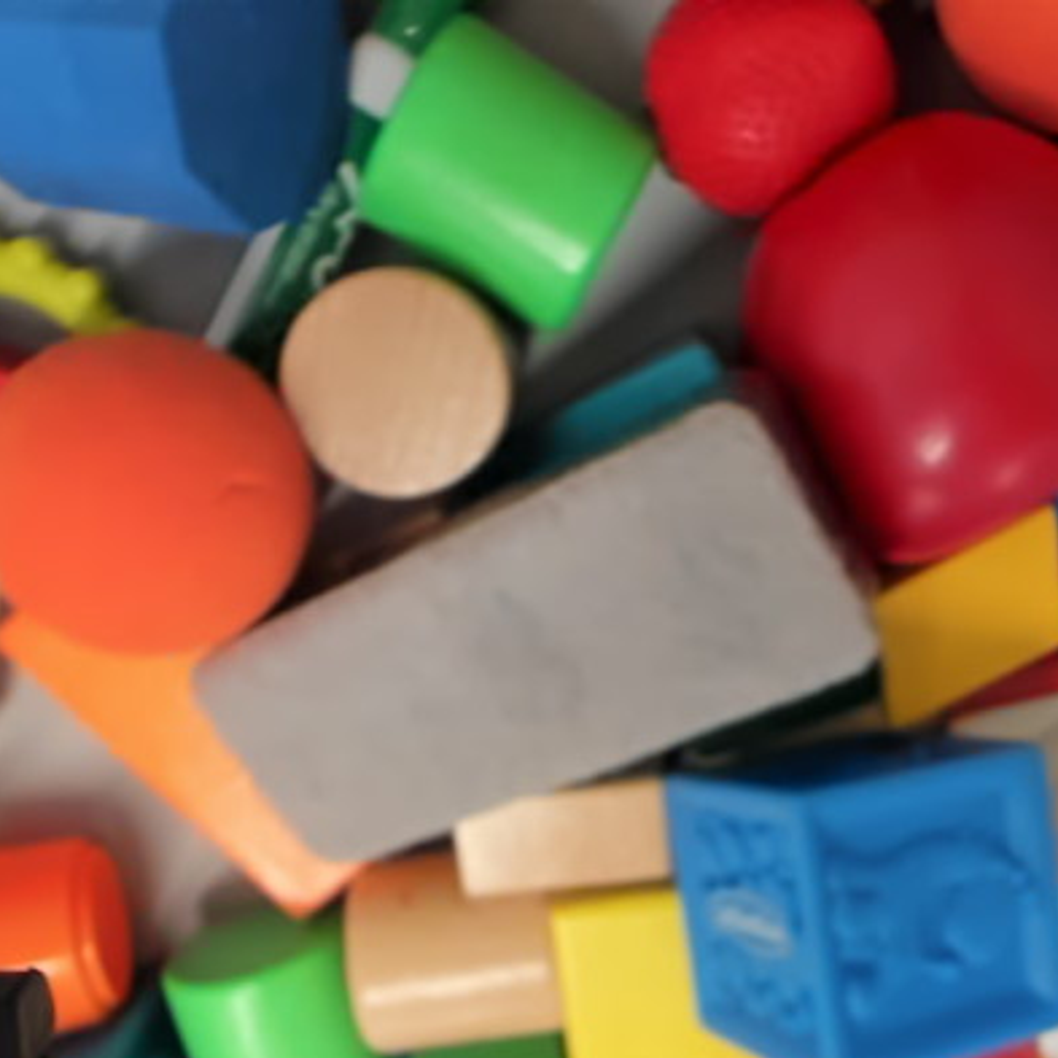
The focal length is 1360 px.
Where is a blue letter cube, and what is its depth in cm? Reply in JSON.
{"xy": [870, 881], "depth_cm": 24.4}
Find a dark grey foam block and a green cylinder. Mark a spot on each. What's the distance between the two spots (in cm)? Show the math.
Dark grey foam block: pixel (660, 593), depth: about 23.1 cm
Green cylinder: pixel (507, 173), depth: about 25.2 cm
Gap in the image plane: about 8.3 cm
Depth gap = 25.2 - 23.1 = 2.1 cm
Straight-line distance = sqrt(gap in the image plane^2 + depth gap^2) = sqrt(8.3^2 + 2.1^2) = 8.6 cm
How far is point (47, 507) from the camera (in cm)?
23.3
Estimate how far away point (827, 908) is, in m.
0.238
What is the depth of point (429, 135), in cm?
24.9
